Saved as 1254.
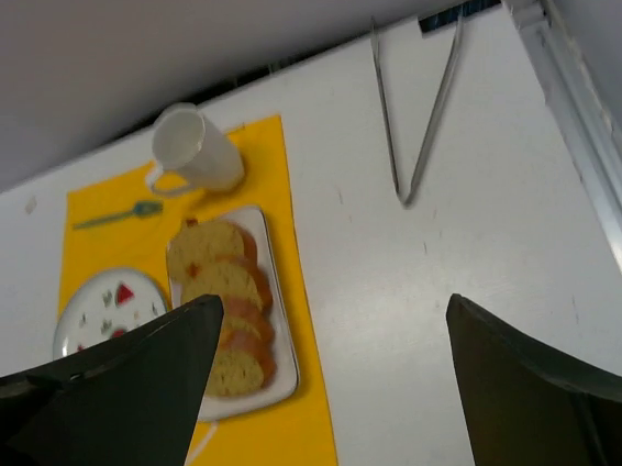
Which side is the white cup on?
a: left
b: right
a
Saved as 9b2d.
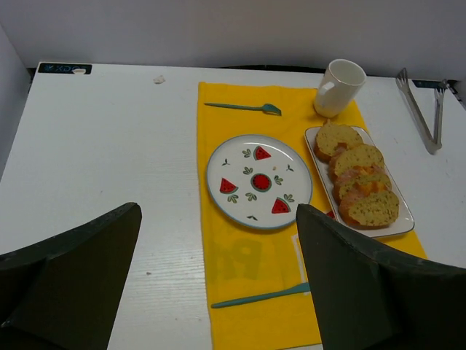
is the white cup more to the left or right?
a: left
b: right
b
